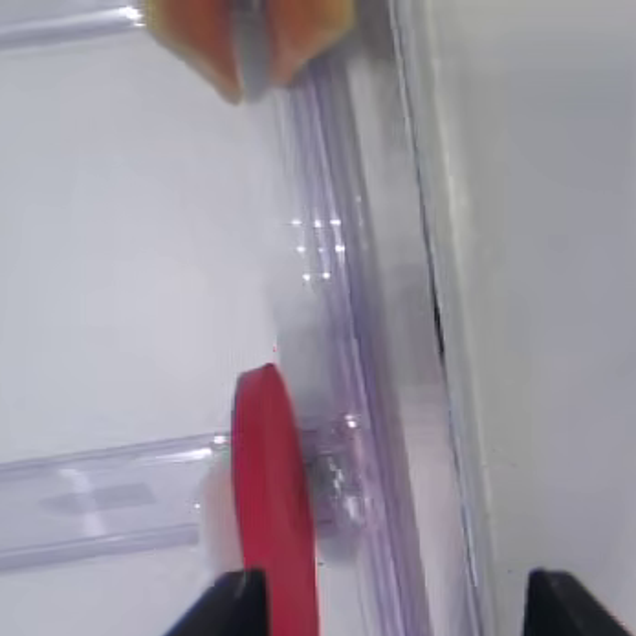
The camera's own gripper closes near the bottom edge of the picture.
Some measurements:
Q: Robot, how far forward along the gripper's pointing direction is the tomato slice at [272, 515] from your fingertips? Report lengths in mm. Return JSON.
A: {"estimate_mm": 79}
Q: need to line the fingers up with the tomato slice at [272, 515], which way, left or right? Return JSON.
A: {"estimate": "left"}
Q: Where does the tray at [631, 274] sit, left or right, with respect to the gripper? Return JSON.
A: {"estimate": "right"}
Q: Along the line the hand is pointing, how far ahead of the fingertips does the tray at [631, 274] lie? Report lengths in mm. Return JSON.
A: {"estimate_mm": 160}
